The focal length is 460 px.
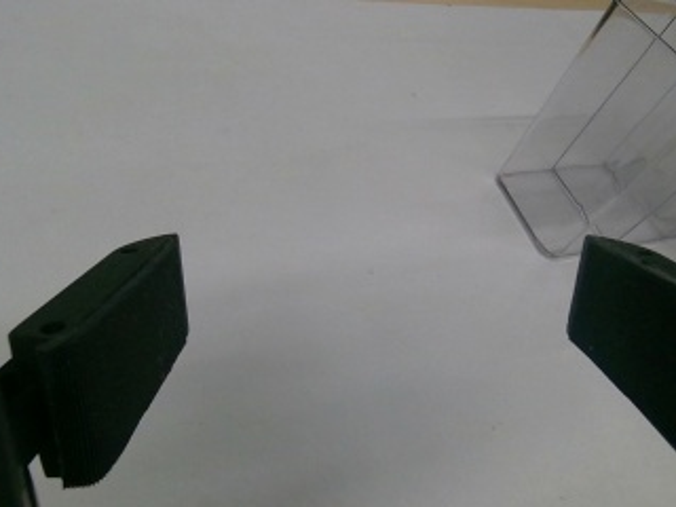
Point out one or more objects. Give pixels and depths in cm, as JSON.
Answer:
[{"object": "box", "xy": [639, 159], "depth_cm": 18.1}]

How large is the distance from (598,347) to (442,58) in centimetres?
27.4

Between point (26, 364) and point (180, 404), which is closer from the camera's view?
point (26, 364)

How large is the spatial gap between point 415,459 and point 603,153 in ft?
0.489

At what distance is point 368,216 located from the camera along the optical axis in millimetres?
221

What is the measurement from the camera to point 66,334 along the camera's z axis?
0.064 metres

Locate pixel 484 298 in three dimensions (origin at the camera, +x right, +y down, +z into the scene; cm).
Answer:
(6.7, 2.1, 20.7)

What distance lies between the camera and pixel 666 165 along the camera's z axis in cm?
17.8

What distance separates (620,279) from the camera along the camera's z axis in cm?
8.6

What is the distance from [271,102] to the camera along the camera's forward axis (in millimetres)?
254

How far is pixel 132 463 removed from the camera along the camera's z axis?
14.3cm

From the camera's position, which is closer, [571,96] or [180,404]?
[180,404]

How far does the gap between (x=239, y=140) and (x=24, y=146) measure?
9.4cm

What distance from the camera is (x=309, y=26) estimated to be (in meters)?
0.306

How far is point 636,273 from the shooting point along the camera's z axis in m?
0.082

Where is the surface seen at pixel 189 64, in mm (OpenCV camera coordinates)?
(-83, -106, 258)

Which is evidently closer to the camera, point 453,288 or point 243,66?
point 453,288

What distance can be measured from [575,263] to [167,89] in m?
0.231
